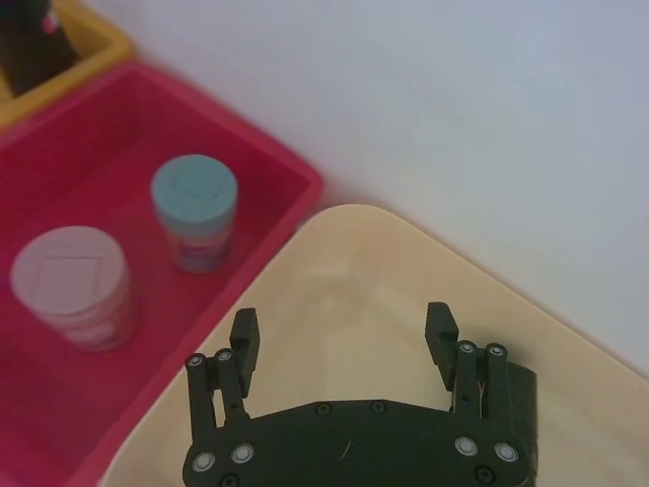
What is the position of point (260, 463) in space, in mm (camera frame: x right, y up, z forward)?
(-17, -55, 98)

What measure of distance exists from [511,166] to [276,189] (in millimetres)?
164

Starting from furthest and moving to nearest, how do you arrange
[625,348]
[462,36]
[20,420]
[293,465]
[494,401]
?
[625,348], [20,420], [462,36], [494,401], [293,465]

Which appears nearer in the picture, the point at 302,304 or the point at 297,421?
the point at 297,421

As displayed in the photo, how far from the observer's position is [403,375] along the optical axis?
30.3 cm

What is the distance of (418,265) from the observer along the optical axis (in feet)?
0.95

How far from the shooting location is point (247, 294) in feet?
0.74

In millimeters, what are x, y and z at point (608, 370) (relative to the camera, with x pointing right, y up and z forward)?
(190, -86, 265)

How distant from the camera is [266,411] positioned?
27.1 centimetres

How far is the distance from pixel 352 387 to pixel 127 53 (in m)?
0.30

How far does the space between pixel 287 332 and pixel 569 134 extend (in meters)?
0.22

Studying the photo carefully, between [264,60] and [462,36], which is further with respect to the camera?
[264,60]

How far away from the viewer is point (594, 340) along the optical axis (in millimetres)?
267

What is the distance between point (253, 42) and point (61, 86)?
13.4cm

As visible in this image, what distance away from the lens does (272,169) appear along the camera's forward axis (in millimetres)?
292

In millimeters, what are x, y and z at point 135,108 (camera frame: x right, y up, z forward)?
(-152, 107, 314)

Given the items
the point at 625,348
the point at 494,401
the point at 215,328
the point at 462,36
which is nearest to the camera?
the point at 494,401

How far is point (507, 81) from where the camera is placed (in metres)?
0.19

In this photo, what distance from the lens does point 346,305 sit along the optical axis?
315 millimetres

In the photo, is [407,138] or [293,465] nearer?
[293,465]

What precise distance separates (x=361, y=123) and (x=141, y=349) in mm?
209

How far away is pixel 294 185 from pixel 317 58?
8.9cm

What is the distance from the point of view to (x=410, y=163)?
257mm
